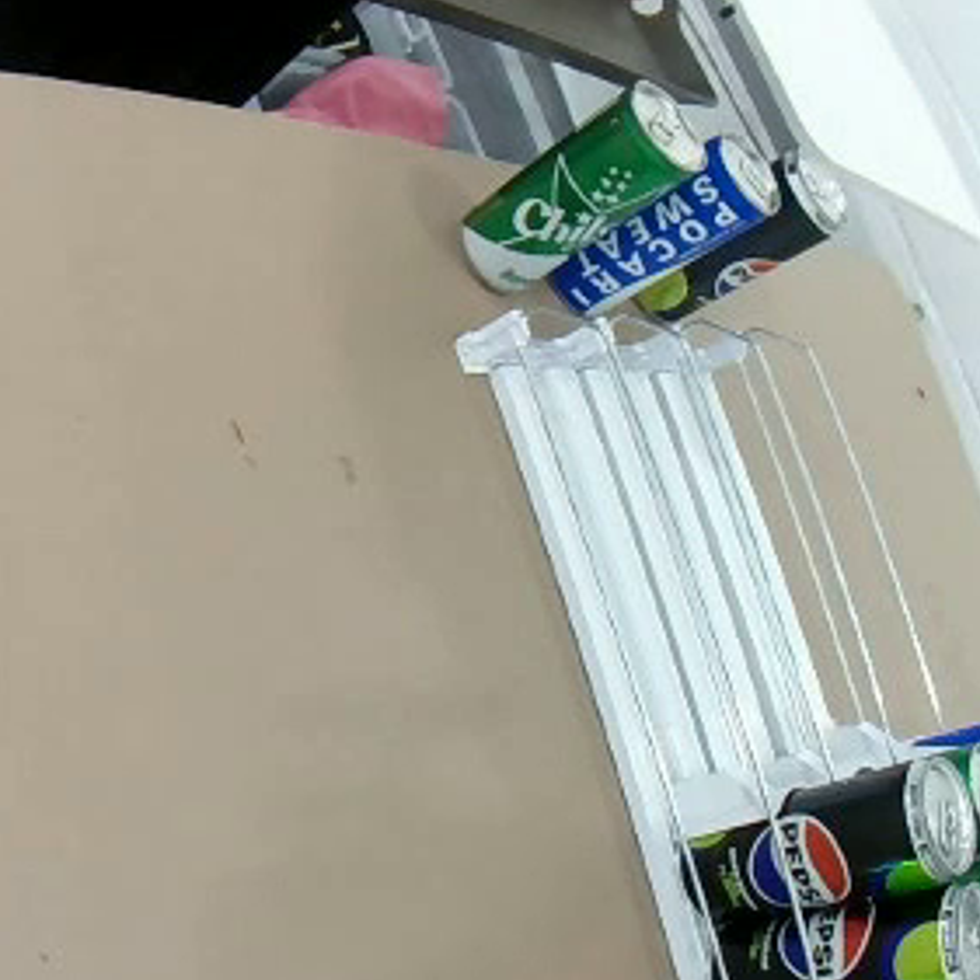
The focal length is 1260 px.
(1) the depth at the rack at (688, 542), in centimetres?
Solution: Along the camera's viewing axis, the rack at (688, 542) is 69.2 cm out.
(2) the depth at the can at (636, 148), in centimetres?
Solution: Along the camera's viewing axis, the can at (636, 148) is 54.9 cm out.
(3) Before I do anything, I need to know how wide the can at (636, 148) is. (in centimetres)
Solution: From the image, the width of the can at (636, 148) is estimated at 4.5 cm.
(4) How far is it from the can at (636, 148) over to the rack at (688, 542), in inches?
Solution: The can at (636, 148) and the rack at (688, 542) are 9.1 in apart.
